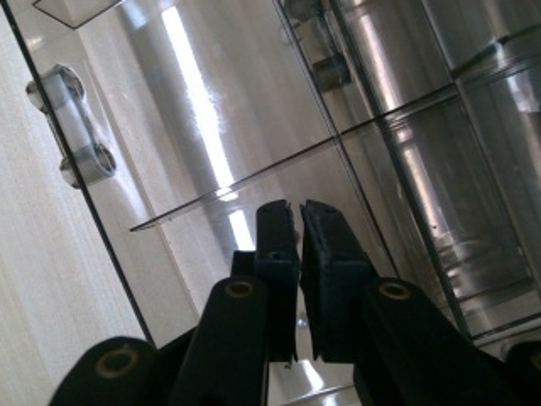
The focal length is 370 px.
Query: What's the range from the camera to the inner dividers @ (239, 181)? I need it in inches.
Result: roughly 5.8 inches
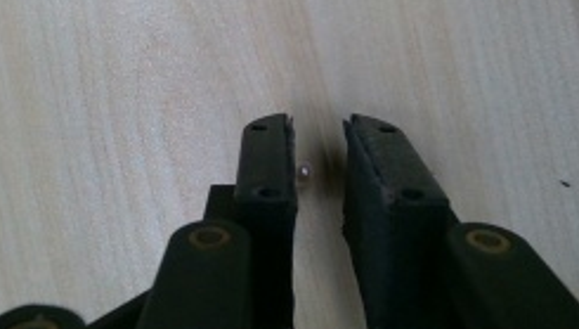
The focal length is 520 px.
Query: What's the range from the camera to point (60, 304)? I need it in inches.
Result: roughly 5.0 inches
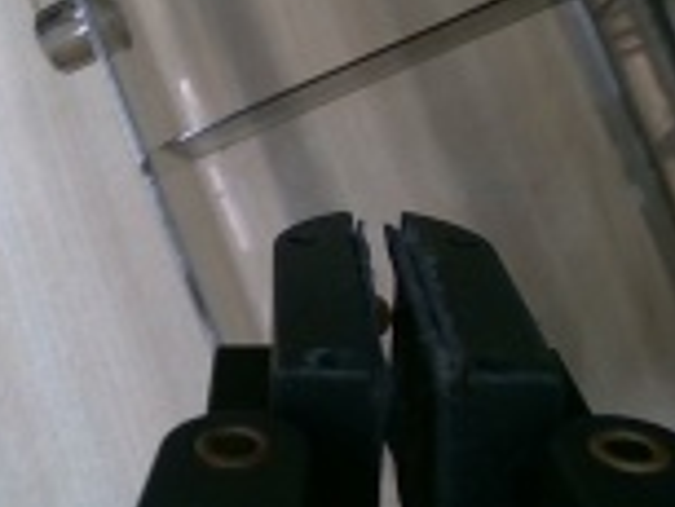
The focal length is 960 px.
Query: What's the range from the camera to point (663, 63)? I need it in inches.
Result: roughly 7.4 inches
